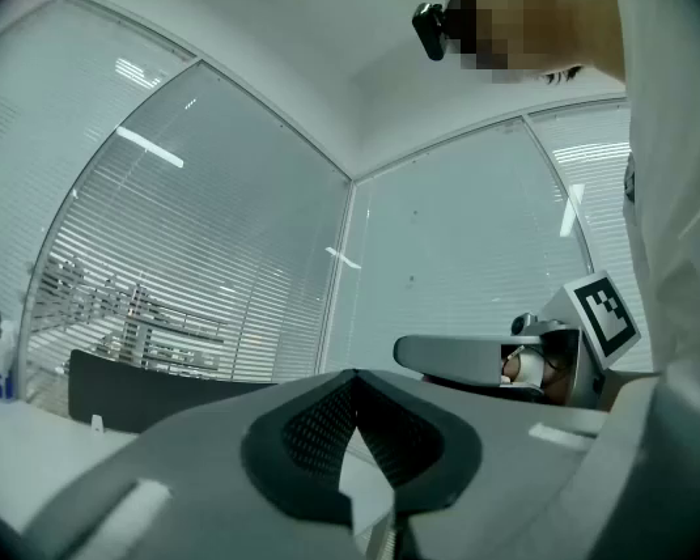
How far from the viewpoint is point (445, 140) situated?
935mm

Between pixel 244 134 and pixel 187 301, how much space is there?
0.82 m

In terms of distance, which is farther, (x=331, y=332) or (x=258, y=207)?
(x=331, y=332)

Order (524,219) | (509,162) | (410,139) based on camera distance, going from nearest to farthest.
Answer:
(524,219) < (509,162) < (410,139)

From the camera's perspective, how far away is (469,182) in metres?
0.79

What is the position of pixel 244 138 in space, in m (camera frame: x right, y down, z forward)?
(-0.526, -0.694, 0.778)

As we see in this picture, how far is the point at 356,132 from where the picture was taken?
151.8 centimetres

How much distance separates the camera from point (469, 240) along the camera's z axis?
2.387 ft

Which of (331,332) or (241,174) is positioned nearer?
(241,174)

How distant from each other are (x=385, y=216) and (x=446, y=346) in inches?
41.52

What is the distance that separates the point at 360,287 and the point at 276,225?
1.733 ft

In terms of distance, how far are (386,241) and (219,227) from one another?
791 mm

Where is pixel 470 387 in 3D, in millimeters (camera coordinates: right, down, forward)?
(75, 69, 103)

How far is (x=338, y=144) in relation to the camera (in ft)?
4.29

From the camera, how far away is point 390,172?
117.5 cm

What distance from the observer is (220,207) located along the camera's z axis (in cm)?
71.4

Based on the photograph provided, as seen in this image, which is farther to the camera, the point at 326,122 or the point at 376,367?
the point at 326,122

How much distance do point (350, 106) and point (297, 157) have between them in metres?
1.04

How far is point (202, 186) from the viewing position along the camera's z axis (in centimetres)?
65.2

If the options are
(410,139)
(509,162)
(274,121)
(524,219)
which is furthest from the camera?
(410,139)

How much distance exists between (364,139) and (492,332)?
5.679 feet

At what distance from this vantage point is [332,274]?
1.17m

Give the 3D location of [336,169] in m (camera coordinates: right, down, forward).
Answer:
(-0.096, -0.783, 1.283)
